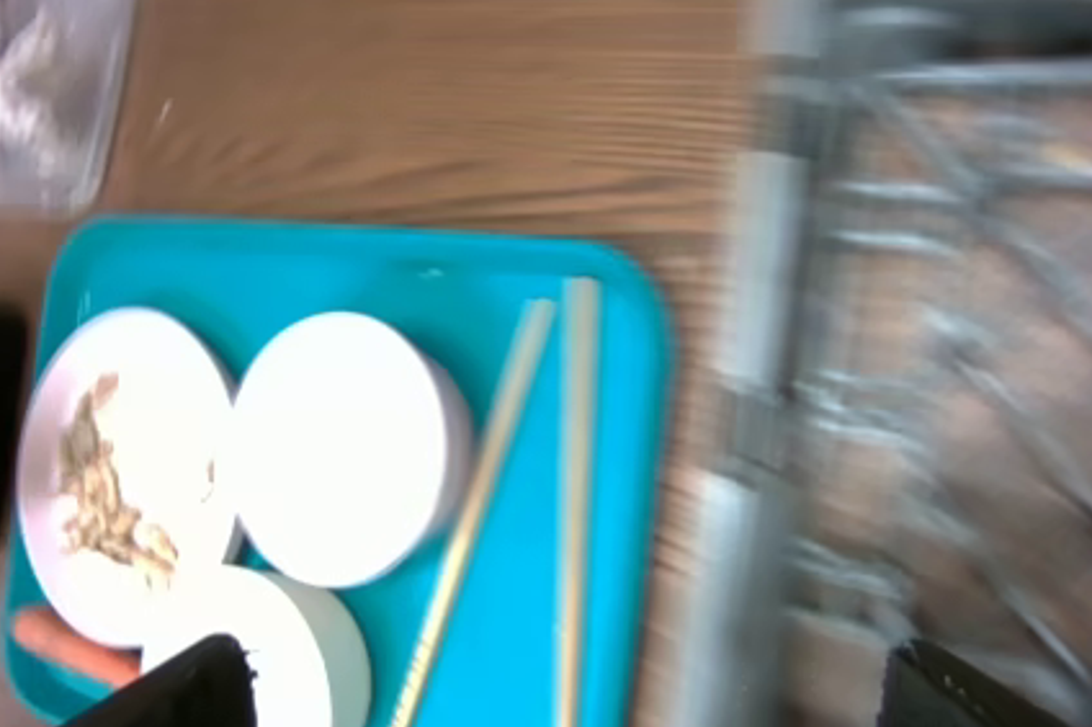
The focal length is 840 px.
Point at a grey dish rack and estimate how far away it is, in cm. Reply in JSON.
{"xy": [1054, 457], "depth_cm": 28.6}
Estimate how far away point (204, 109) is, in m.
0.496
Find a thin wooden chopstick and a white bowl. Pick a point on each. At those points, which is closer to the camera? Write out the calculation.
Thin wooden chopstick: pixel (539, 313), depth ≈ 38.2 cm
White bowl: pixel (163, 421), depth ≈ 47.2 cm
Depths: 38.2 < 47.2
Answer: thin wooden chopstick
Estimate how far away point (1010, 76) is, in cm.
29.0
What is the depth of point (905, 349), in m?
0.307
